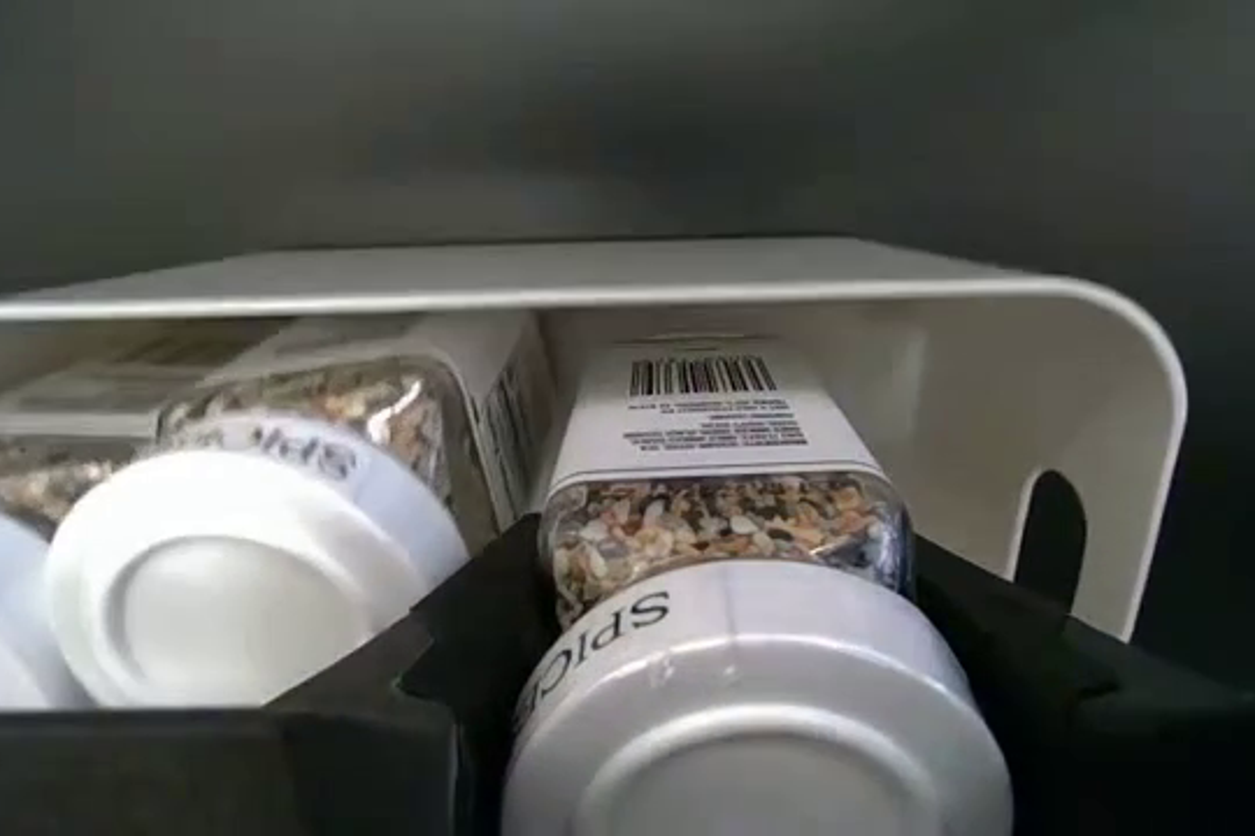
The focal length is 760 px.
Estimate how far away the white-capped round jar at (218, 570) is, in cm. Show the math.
Physical size: about 4.8 cm
Edge pixels: (73, 665), (393, 458)
Apparent size = sqrt((393 - 73)^2 + (665 - 458)^2) = 381 px
Distance from the camera = focal length * physical size / apparent size = 760 * 4.8 / 381 = 9.6 cm
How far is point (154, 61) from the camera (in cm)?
16.5
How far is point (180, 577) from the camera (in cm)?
9.4
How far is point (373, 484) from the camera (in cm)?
9.7
